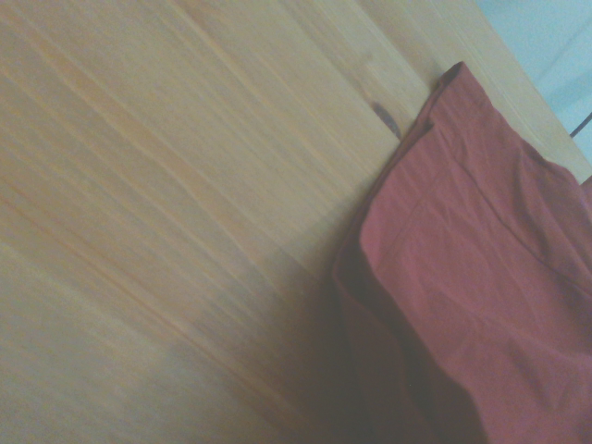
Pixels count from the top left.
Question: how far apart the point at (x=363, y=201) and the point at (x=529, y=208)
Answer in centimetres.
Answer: Straight line: 12.9 centimeters.

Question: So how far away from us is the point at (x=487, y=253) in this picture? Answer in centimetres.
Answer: 25.6 centimeters.

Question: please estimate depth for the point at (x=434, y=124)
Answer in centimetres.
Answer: That's 26.0 centimeters.

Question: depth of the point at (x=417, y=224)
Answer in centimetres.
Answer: 22.4 centimeters.

